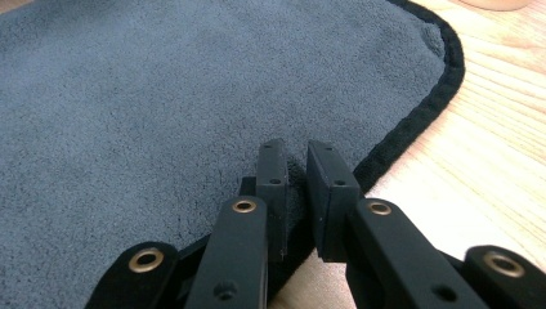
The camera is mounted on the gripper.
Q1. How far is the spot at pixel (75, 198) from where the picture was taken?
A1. Around 9.7 centimetres.

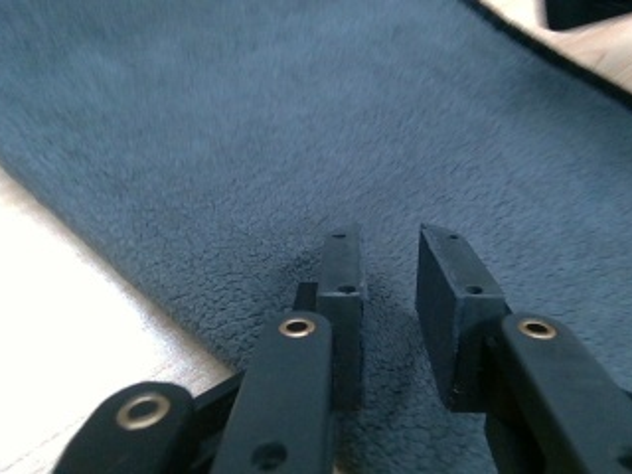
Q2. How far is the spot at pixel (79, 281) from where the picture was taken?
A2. Around 11.4 centimetres.

